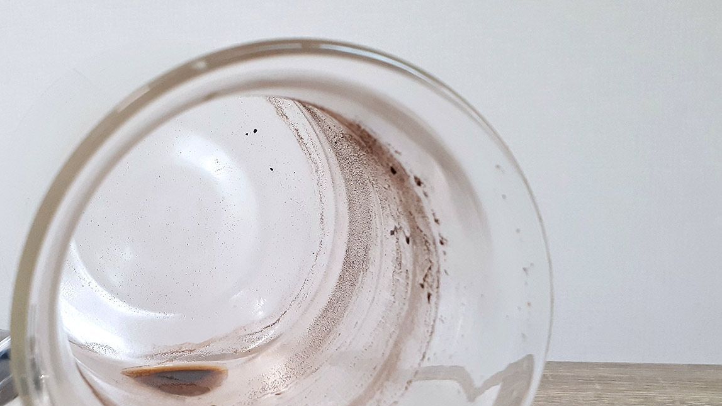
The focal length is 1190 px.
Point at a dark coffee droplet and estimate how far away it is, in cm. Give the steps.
Location: (179, 377)
Endpoints: (123, 372), (223, 379)
Span in the image = √((223 - 123)² + (379 - 372)²) = 100 px
Physical span ≈ 3.1 cm
Distance from the camera = focal length · physical span / span in the image = 1190 · 3.1 / 100 = 36.9 cm
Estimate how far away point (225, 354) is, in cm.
37.8
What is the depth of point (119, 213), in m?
0.415
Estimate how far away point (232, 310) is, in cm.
38.9
